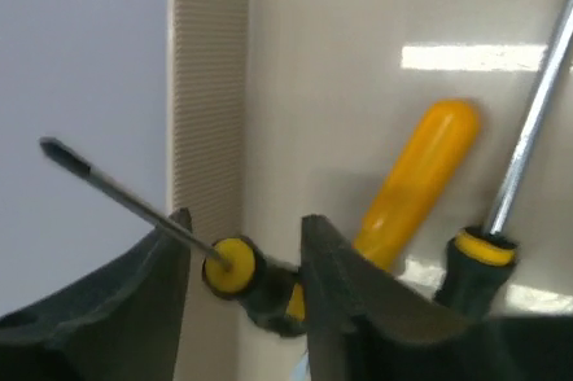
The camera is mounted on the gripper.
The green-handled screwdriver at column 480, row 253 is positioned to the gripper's right.
